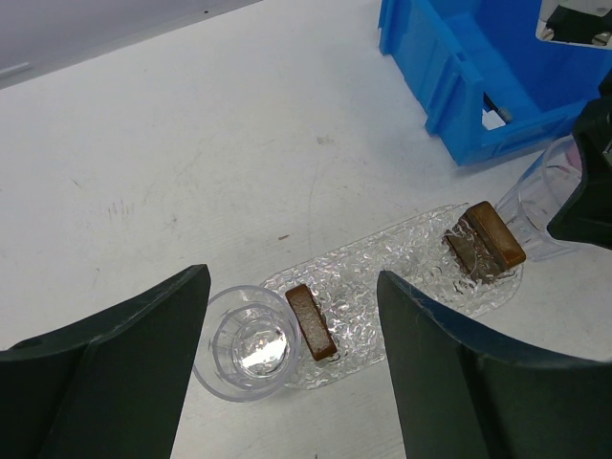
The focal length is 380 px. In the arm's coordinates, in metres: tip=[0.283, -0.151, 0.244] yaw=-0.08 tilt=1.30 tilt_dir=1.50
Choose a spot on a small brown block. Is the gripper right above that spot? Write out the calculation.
Small brown block: at (300, 298)
Where the gripper would land: (305, 334)
Gap right in the picture ≈ -0.004 m
Gap up in the picture ≈ 0.027 m
Picture right, in the arm's axes = (cos(yaw), sin(yaw)) = (cos(-0.08), sin(-0.08)) = (0.997, -0.080)
Picture up, in the arm's axes = (-sin(yaw), cos(yaw)) = (0.080, 0.997)
Move = gap right × picture right + gap up × picture up = -0.004 × (0.997, -0.080) + 0.027 × (0.080, 0.997) = (-0.002, 0.027) m
Target = tip + move = (0.283, -0.151) + (-0.002, 0.027) = (0.281, -0.124) m
Distance to move = √((-0.002)² + 0.027²) = 0.027 m
Lined up (within 0.02 m)? 0.027 ≥ 0.02, so no
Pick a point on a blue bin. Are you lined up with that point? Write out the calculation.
Blue bin: at (460, 52)
Where the gripper would land: (305, 334)
Gap right in the picture ≈ 0.140 m
Gap up in the picture ≈ 0.247 m
Picture right, in the arm's axes = (cos(yaw), sin(yaw)) = (cos(-0.08), sin(-0.08)) = (0.997, -0.080)
Picture up, in the arm's axes = (-sin(yaw), cos(yaw)) = (0.080, 0.997)
Move = gap right × picture right + gap up × picture up = 0.140 × (0.997, -0.080) + 0.247 × (0.080, 0.997) = (0.159, 0.235) m
Target = tip + move = (0.283, -0.151) + (0.159, 0.235) = (0.442, 0.084) m
Distance to move = √(0.159² + 0.235²) = 0.284 m
Lined up (within 0.02 m)? 0.284 ≥ 0.02, so no
